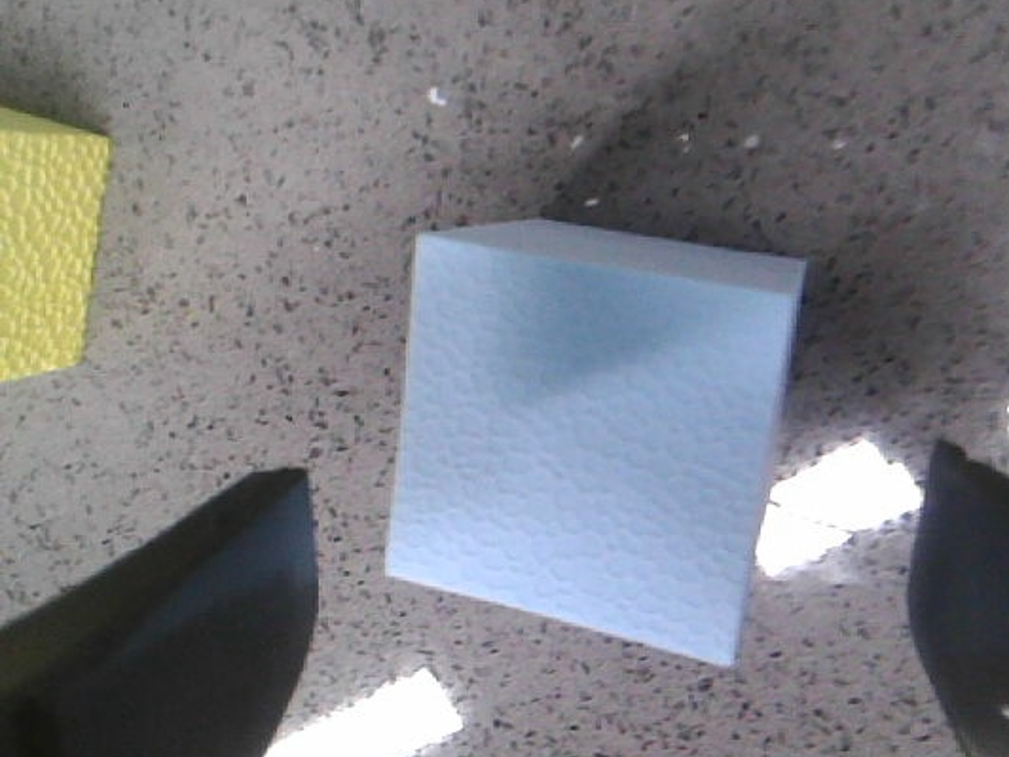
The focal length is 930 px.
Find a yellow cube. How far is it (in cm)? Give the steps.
Position in the image: (42, 240)
Edges: (55, 122), (55, 369)
Size in pixels = 369 − 122 = 247 px
Actual size ≈ 6.1 cm
Distance from the camera = focal length × actual size / size in pixels = 930 × 6.1 / 247 = 23.0 cm
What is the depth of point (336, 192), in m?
0.22
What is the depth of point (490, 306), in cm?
14.6
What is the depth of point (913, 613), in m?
0.11
